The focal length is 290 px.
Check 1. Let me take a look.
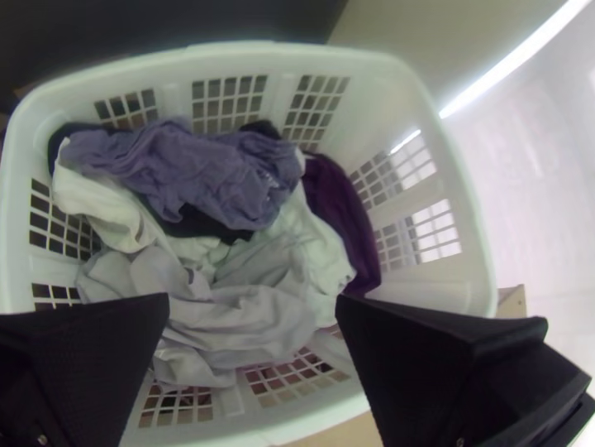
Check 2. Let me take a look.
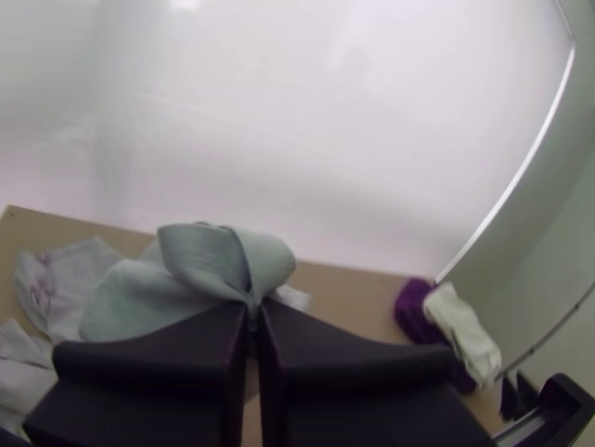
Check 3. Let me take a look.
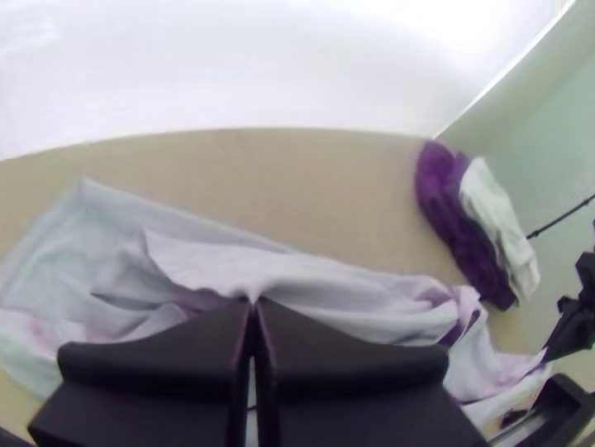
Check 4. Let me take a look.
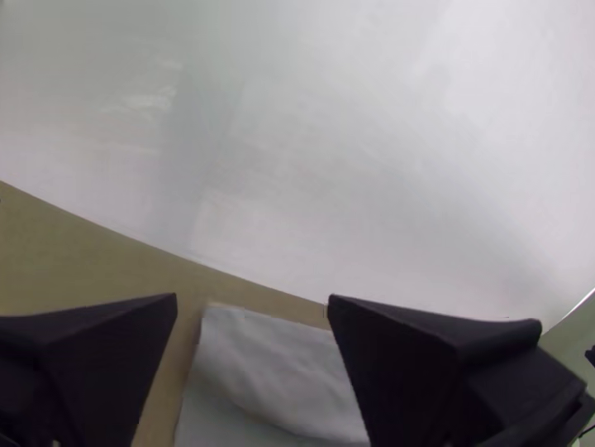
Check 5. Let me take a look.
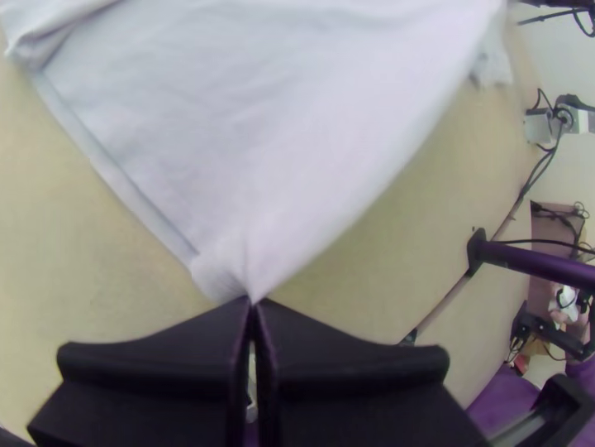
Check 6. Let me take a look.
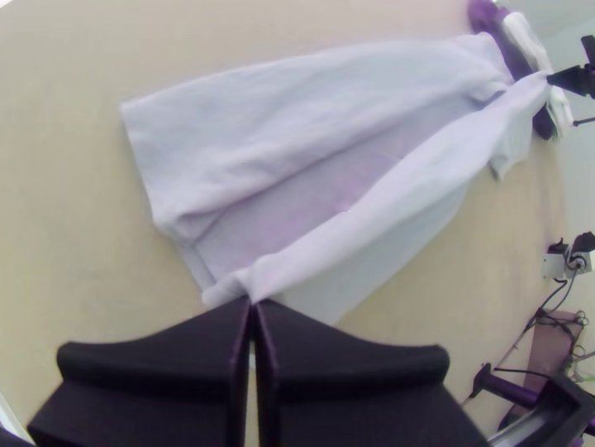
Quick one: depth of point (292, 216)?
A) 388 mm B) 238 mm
B) 238 mm
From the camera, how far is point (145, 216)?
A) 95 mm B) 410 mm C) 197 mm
C) 197 mm
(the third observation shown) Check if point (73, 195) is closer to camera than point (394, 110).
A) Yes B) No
A) Yes
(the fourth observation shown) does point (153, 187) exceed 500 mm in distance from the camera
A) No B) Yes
A) No
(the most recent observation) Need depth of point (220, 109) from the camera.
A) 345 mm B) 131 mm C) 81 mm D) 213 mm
D) 213 mm
